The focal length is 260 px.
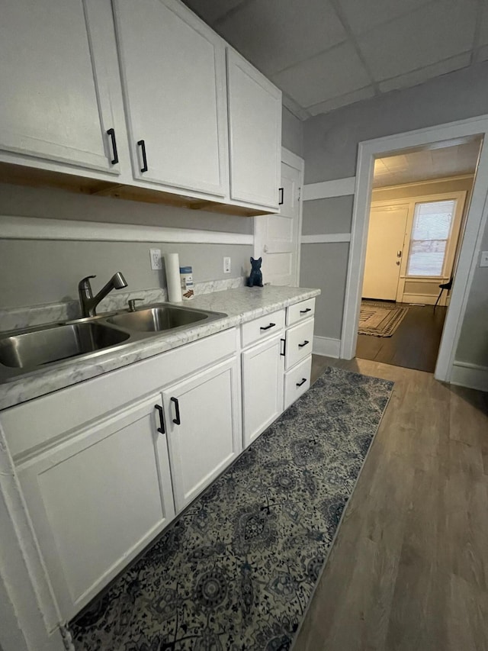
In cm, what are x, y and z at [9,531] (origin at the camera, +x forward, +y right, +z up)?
(59, -52, -46)

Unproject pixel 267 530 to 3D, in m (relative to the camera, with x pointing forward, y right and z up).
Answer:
(1.17, 0.10, -0.92)

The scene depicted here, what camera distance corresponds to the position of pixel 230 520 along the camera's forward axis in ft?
3.97

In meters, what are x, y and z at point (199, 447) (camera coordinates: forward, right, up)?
(1.22, -0.21, -0.57)

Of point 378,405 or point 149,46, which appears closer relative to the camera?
point 149,46

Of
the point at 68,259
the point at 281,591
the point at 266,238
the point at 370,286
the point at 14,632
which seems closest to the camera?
the point at 14,632

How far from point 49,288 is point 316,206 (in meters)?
2.60

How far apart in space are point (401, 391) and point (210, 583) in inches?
79.4

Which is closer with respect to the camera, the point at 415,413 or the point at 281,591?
the point at 281,591

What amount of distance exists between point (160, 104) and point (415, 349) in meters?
3.44

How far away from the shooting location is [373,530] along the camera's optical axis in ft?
3.82

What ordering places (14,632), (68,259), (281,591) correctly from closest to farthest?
(14,632)
(281,591)
(68,259)

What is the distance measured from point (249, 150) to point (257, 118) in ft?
0.70

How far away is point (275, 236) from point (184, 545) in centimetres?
244

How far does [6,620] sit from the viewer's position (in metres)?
0.60

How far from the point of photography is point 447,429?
1810mm

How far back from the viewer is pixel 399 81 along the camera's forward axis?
2.11 meters

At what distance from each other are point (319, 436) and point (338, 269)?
1813 millimetres

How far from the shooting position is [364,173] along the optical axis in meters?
2.50

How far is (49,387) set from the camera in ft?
2.23

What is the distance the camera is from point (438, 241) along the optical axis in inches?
217

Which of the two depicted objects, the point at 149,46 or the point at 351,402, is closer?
the point at 149,46

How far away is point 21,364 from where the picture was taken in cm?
104
